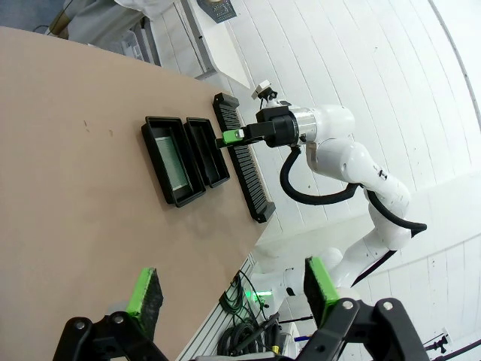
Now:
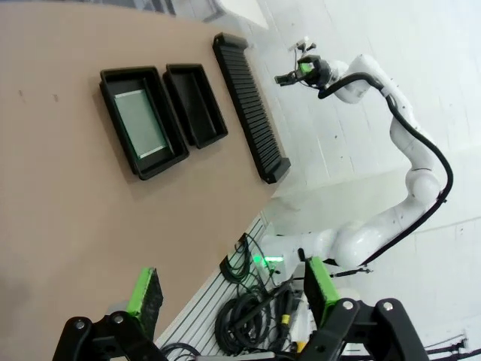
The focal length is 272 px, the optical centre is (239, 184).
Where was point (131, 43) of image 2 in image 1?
[158, 96]
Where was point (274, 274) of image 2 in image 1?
[264, 308]
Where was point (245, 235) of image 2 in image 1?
[238, 271]
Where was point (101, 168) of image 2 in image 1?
[145, 195]
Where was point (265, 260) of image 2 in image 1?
[256, 294]
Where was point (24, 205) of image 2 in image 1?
[91, 215]
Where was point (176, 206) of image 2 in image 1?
[196, 233]
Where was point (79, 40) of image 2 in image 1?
[124, 87]
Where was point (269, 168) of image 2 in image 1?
[259, 209]
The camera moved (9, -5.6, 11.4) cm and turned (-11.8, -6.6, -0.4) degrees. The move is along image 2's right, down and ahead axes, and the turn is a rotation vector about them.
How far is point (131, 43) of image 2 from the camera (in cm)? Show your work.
Same point in image 1: (158, 96)
Lens distortion: too large to triangulate
Estimated depth ~ 45.3 cm
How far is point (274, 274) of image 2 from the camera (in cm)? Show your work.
Same point in image 1: (264, 308)
Lens distortion: too large to triangulate
Estimated depth ~ 100.8 cm
